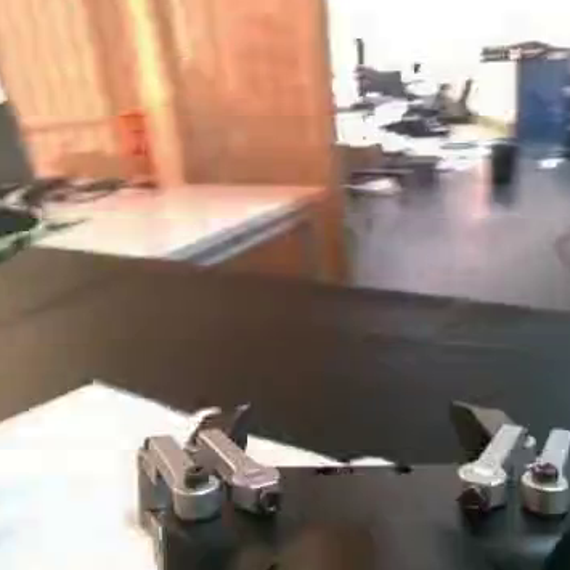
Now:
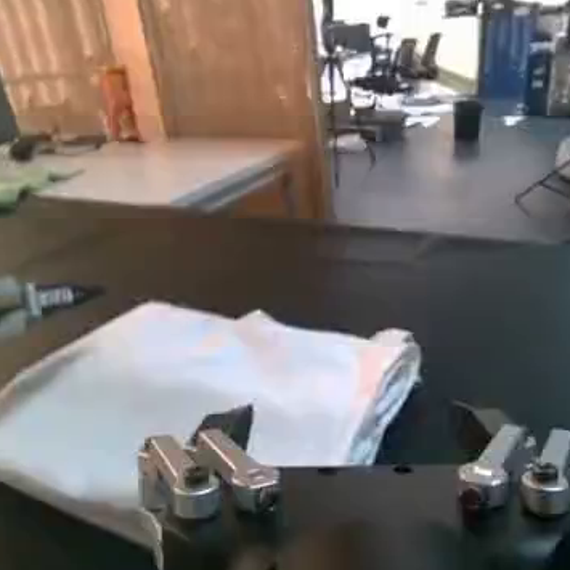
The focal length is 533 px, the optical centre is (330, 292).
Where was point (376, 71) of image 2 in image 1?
[410, 115]
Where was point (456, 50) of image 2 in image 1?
[492, 94]
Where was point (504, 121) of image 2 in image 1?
[542, 164]
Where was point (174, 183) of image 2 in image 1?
[184, 230]
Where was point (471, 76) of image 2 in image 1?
[507, 119]
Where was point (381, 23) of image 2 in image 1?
[415, 69]
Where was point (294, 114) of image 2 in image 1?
[315, 162]
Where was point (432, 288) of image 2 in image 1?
[456, 376]
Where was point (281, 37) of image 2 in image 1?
[304, 80]
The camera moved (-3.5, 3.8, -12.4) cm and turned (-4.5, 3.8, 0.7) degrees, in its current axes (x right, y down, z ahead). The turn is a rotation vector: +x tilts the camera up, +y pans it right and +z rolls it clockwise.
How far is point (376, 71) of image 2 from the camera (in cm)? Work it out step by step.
In image 1: (410, 115)
Lens distortion: small
Corrected for the turn = (410, 115) rotated by (4.5, -3.8, -0.7) degrees = (374, 68)
Shift in y = 68 - 71 = -3 px, too small to triangulate
Depth by eye ≈ 631.3 cm
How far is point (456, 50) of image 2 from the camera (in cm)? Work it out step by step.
In image 1: (492, 94)
Lens distortion: small
Corrected for the turn = (492, 94) rotated by (4.5, -3.8, -0.7) degrees = (456, 47)
Shift in y = 47 - 50 = -3 px, too small to triangulate
Depth by eye ≈ 679.0 cm
